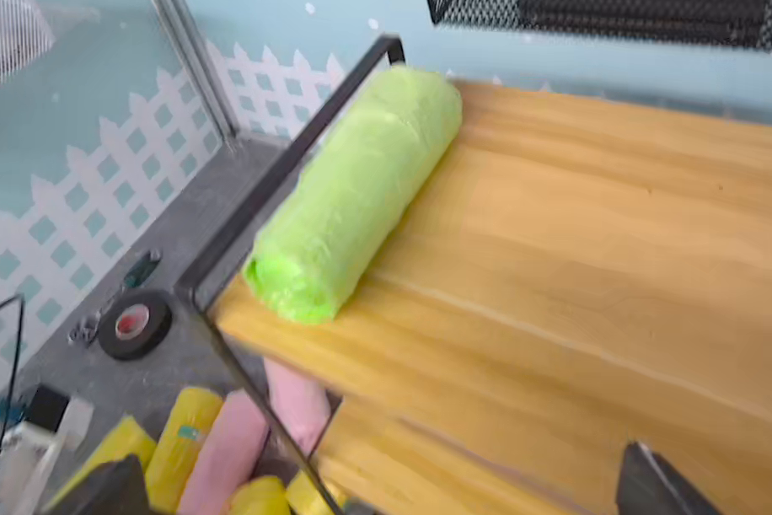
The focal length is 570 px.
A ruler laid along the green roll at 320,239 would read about 13.9 cm.
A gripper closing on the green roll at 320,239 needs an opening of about 4.9 cm.
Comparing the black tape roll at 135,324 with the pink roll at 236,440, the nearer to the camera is the pink roll.
